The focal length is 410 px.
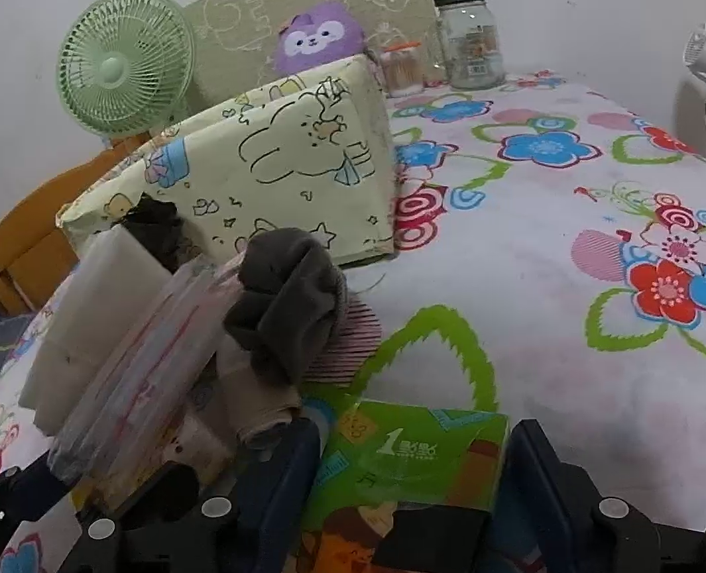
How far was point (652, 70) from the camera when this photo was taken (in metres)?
0.53

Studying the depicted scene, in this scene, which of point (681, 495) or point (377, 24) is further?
point (377, 24)

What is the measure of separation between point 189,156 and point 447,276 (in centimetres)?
14.0

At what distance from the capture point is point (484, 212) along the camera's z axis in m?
0.23

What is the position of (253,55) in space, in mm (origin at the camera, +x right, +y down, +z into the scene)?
(-184, -399, 612)

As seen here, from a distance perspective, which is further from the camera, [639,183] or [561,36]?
[561,36]

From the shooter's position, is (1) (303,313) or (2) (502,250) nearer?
(1) (303,313)

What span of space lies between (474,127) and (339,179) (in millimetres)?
228

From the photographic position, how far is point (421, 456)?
9.7cm

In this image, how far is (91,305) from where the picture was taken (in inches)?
5.48

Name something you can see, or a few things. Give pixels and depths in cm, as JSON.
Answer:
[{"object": "green tissue pack", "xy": [410, 507], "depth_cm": 8.8}]

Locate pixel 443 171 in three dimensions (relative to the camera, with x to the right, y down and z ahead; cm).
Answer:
(6.5, -8.7, 29.2)

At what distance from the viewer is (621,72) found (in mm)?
545

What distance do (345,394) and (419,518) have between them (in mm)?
74

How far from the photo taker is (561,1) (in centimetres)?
49.4

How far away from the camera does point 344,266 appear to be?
229mm

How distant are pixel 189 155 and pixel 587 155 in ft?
0.86

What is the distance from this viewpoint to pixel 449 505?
86 millimetres
